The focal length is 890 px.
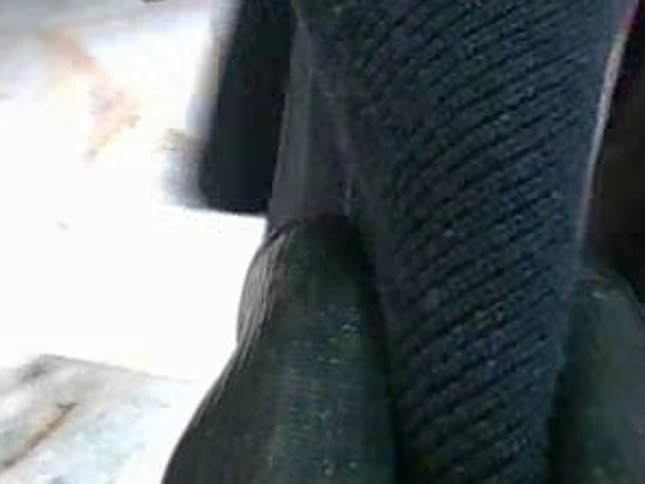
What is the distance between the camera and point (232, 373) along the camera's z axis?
0.065m

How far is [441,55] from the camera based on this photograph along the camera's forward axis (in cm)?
6.3

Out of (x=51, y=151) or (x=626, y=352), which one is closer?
(x=626, y=352)

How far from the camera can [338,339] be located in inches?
2.54

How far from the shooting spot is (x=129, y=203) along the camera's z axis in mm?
971

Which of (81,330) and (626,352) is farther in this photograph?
(81,330)

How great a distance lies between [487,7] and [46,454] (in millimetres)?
813

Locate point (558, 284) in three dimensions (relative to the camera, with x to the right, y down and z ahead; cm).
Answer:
(1.7, 0.3, 6.2)

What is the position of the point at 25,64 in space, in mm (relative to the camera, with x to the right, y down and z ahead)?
(-370, -222, 1102)

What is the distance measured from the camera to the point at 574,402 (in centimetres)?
6.1

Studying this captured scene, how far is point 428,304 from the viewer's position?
62 mm

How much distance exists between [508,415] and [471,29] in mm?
27

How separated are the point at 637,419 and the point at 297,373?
2.3cm

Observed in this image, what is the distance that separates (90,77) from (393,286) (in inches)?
42.73

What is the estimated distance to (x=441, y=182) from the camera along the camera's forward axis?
6.2 cm

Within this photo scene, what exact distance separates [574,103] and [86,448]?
802mm

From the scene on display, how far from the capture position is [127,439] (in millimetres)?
811

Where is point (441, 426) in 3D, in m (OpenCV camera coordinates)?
(0.008, 0.013, 0.061)

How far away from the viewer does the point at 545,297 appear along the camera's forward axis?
0.062m

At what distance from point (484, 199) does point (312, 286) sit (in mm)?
16
